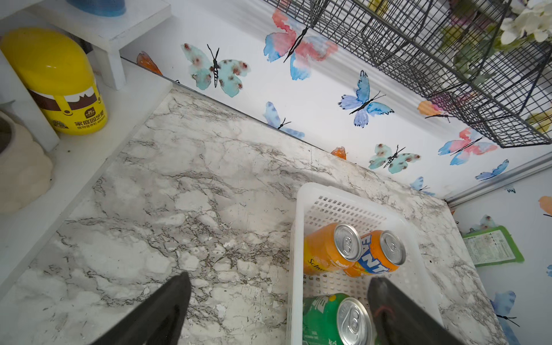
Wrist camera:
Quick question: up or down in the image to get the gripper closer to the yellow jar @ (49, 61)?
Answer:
up
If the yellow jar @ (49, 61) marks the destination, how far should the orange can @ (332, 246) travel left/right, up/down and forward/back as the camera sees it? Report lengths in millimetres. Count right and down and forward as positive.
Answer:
(-348, -221, -50)
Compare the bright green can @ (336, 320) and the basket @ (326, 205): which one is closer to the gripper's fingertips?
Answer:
bright green can
